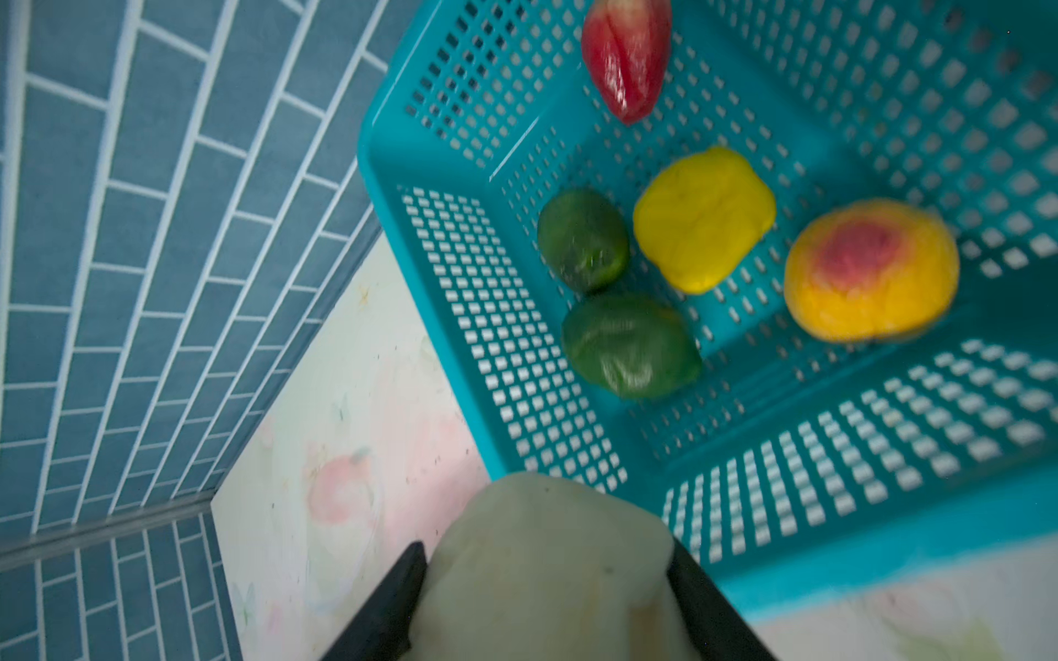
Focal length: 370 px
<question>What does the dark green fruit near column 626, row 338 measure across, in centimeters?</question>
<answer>6.8 centimeters</answer>
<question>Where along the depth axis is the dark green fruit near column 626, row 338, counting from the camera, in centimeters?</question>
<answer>20.8 centimeters</answer>
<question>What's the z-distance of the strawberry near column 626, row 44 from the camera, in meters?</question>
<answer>0.232 meters</answer>
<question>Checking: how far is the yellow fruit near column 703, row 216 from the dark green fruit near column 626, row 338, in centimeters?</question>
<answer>7.0 centimeters</answer>
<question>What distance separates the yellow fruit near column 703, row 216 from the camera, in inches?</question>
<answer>7.4 inches</answer>
